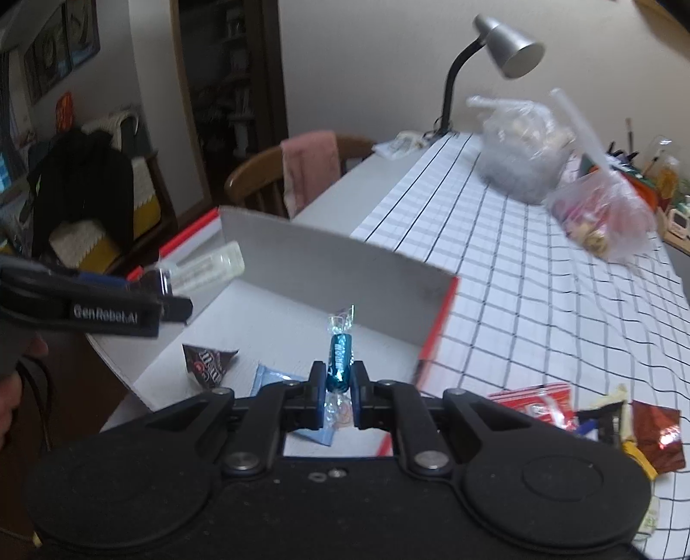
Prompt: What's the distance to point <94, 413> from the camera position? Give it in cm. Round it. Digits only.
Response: 97

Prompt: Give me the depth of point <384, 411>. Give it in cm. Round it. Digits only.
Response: 9

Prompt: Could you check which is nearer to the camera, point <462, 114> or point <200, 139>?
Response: point <462, 114>

